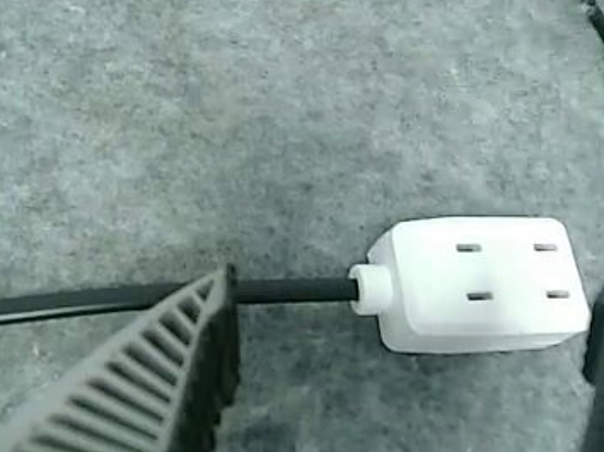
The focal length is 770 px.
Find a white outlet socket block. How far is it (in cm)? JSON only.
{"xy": [461, 282], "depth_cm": 17.7}
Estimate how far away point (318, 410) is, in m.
0.17
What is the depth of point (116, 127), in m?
0.19
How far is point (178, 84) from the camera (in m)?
0.20
